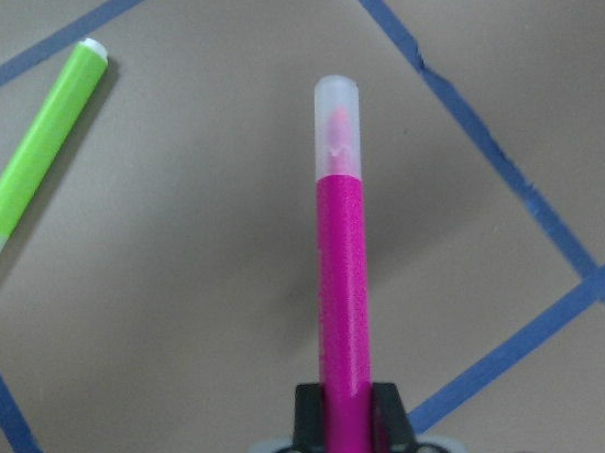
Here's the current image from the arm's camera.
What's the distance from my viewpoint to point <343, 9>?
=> About 0.252 m.
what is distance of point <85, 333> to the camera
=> About 0.222 m.
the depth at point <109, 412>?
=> About 0.215 m.
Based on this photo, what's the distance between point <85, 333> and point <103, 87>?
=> About 0.116 m.
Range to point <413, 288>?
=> About 0.222 m.
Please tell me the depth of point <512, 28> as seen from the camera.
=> About 0.247 m.
